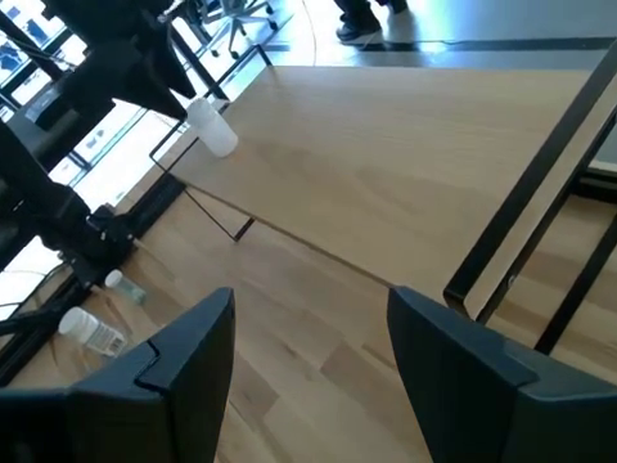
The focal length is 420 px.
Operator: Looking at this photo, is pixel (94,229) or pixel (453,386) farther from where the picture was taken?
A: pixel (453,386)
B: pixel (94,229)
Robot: B: pixel (94,229)
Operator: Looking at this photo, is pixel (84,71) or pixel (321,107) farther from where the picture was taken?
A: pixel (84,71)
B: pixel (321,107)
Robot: B: pixel (321,107)
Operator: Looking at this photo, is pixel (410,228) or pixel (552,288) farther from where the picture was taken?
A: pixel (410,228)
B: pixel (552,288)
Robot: B: pixel (552,288)
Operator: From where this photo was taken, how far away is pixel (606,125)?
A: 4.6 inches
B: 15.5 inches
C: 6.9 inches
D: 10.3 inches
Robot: D: 10.3 inches
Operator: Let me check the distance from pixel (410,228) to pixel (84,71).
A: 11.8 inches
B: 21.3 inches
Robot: A: 11.8 inches
